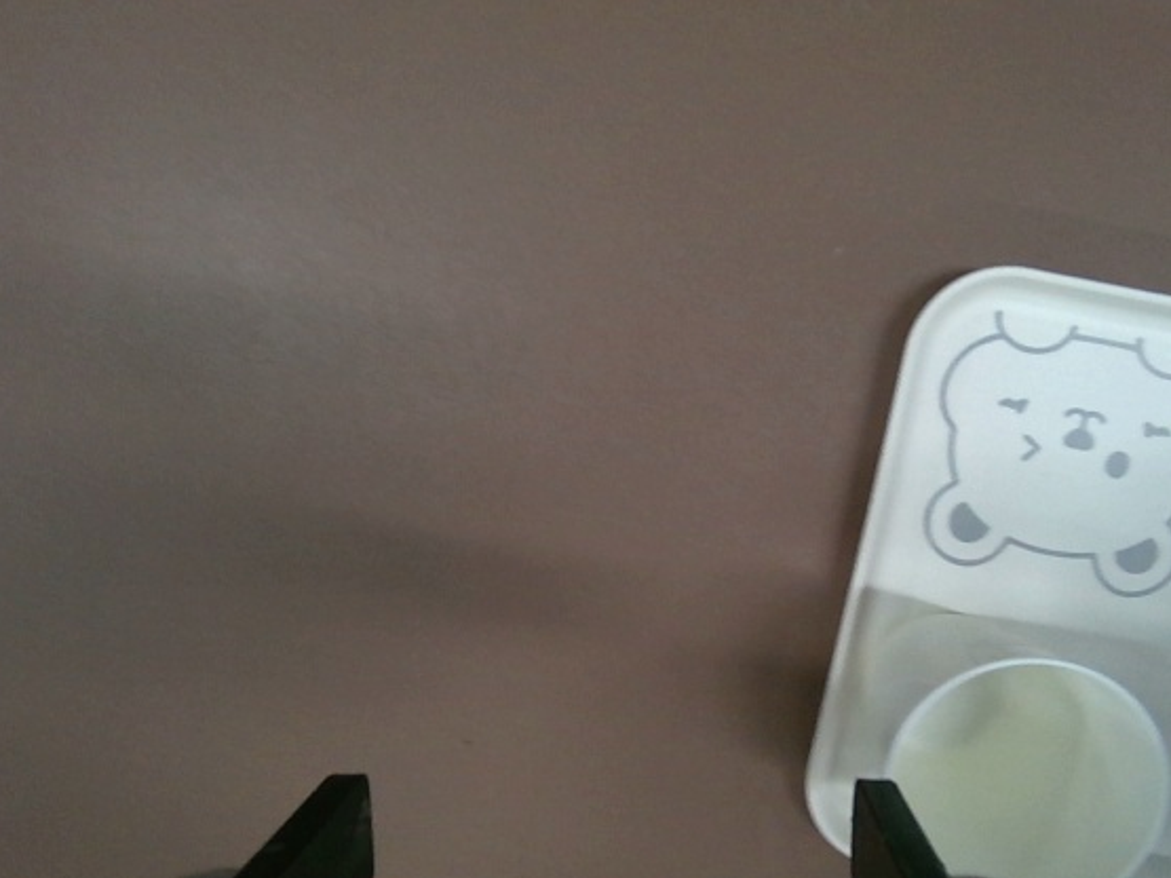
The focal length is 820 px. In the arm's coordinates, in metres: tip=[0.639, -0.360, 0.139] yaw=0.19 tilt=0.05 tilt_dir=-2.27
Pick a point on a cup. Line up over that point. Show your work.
Cup: pixel (1028, 767)
Where the gripper would land: (650, 633)
Gap right in the image ~ 0.140 m
Gap up in the image ~ -0.051 m
Image right, in the arm's axes = (cos(yaw), sin(yaw)) = (cos(0.19), sin(0.19)) = (0.982, 0.189)
Image up, in the arm's axes = (-sin(yaw), cos(yaw)) = (-0.189, 0.982)
Move = gap right * image right + gap up * image up = 0.140 * (0.982, 0.189) + (-0.051) * (-0.189, 0.982) = (0.147, -0.024) m
Goal = tip + move = (0.639, -0.360) + (0.147, -0.024) = (0.786, -0.384) m
Distance to move = sqrt(0.147**2 + (-0.024)**2) = 0.149 m
Lined up to begin with (within 0.02 m)? 0.149 >= 0.02, so no
